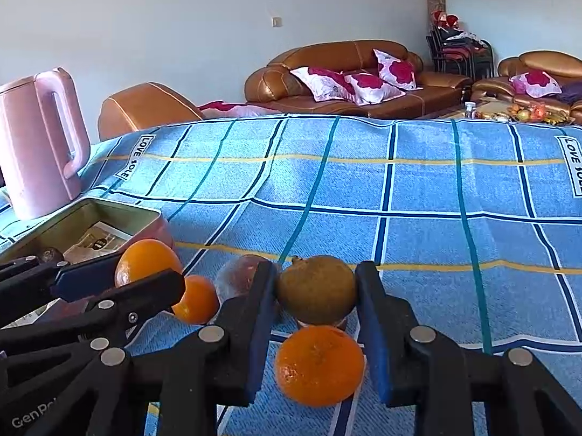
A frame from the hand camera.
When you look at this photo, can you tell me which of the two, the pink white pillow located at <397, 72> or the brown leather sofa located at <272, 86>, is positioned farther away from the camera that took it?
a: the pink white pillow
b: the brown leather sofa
a: the pink white pillow
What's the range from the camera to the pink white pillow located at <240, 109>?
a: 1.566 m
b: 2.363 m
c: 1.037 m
a: 1.566 m
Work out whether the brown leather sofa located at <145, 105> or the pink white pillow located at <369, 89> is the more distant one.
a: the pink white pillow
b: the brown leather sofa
a: the pink white pillow
